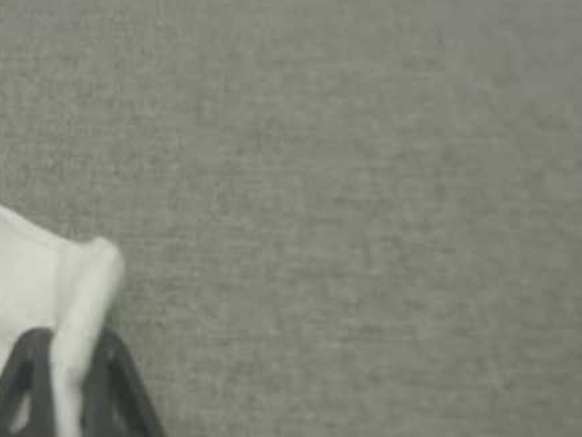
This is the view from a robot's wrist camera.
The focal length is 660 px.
larger camera distance pixel (211, 36) or pixel (403, 223): pixel (211, 36)
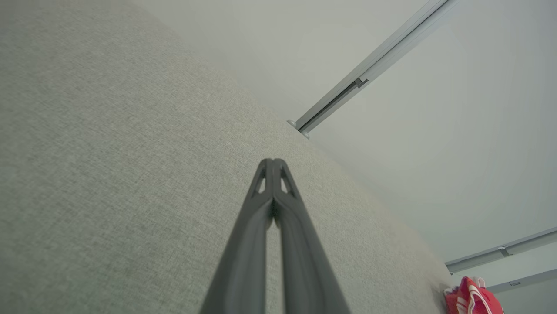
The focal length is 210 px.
larger camera distance pixel (162, 108) or pixel (396, 62): pixel (396, 62)
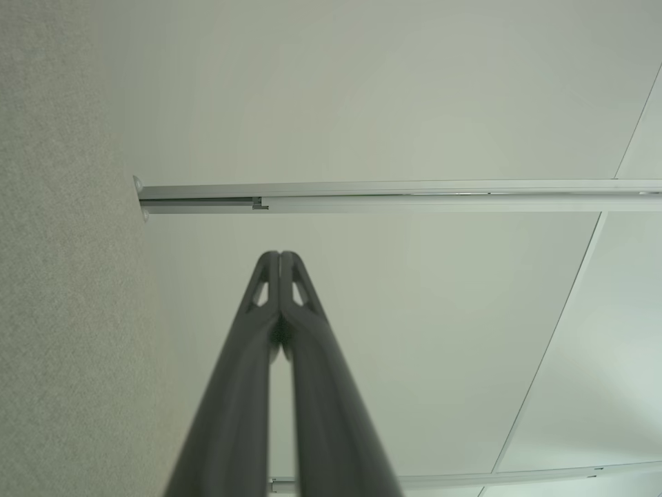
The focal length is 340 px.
larger camera distance pixel (267, 160) or pixel (427, 450): pixel (427, 450)
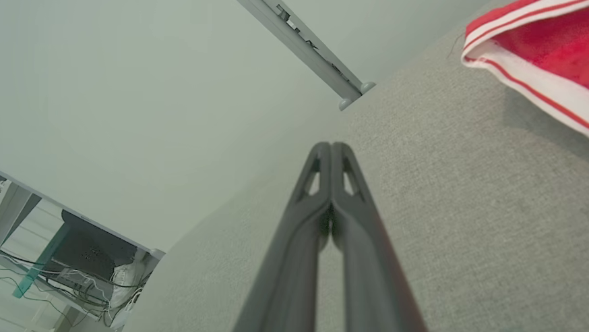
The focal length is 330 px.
larger camera distance pixel (82, 74) or pixel (577, 104): pixel (82, 74)
